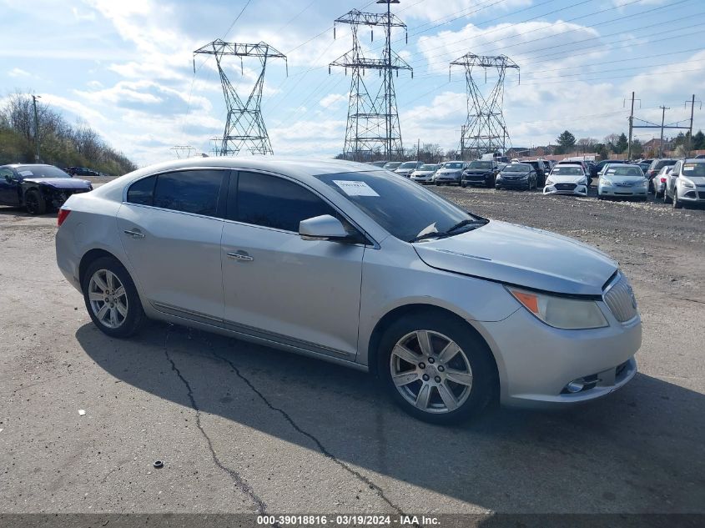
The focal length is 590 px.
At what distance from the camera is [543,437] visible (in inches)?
143

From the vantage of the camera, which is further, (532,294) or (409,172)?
(409,172)

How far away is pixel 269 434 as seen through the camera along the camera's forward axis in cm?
364

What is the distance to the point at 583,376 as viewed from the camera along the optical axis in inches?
135

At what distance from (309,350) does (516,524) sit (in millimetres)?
1906

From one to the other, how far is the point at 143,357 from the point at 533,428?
3.15 m

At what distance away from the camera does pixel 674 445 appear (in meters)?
3.52

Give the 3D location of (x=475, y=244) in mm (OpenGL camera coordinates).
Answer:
(820, 127, -3936)

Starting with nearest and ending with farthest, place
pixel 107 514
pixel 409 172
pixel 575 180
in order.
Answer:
1. pixel 107 514
2. pixel 575 180
3. pixel 409 172

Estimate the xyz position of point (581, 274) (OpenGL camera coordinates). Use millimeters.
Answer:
(1418, -67, -3660)

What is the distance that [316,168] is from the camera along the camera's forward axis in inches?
182

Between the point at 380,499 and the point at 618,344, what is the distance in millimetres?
1722

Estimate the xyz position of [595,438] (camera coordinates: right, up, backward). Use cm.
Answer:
(148, -106, -361)

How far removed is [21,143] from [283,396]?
3302 inches

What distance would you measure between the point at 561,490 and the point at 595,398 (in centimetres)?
67

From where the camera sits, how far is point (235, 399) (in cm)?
412

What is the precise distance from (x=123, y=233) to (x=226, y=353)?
1368 millimetres

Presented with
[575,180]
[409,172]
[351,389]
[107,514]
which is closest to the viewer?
[107,514]

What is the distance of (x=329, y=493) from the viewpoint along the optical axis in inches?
119

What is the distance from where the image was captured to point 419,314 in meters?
3.70

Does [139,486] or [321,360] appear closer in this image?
[139,486]

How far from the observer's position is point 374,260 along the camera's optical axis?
3.86 meters

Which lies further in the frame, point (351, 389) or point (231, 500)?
point (351, 389)
